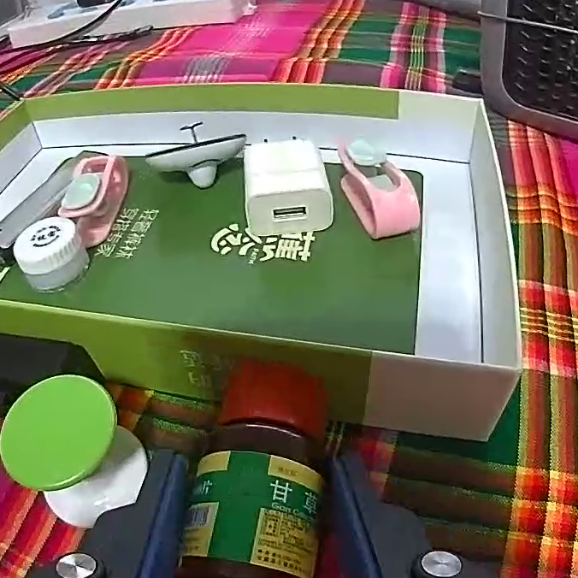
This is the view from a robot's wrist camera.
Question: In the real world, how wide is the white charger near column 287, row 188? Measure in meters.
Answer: I'd put it at 0.032 m.

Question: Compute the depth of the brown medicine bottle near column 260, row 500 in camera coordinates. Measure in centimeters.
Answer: 10.8 cm from the camera.

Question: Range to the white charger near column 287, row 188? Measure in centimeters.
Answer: Maybe 18.9 cm.

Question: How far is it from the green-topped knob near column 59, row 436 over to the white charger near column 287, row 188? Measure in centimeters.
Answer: Just about 11.9 cm.

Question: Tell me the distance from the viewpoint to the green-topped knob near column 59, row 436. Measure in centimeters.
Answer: It's about 12.4 cm away.

